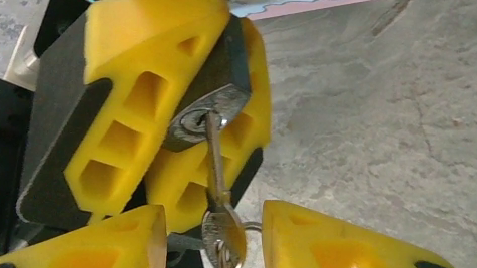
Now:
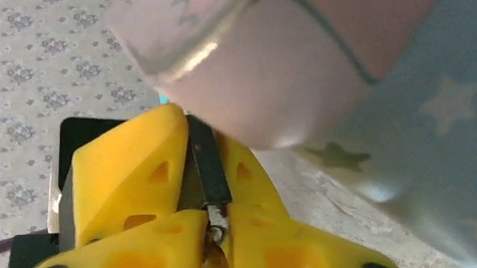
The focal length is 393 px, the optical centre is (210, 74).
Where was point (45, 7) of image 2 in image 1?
out of view
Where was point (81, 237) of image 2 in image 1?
moved
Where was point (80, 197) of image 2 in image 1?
moved
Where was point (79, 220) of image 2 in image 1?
moved
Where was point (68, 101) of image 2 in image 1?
out of view
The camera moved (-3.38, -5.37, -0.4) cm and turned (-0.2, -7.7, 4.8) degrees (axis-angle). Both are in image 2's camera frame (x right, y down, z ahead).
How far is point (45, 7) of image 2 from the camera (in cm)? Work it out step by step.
Same point in image 1: out of view, so can't triangulate
Depth by eye ≈ 82.3 cm
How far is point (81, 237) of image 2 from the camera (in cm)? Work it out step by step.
Same point in image 1: it moved, so can't triangulate
Depth by eye ≈ 9.1 cm
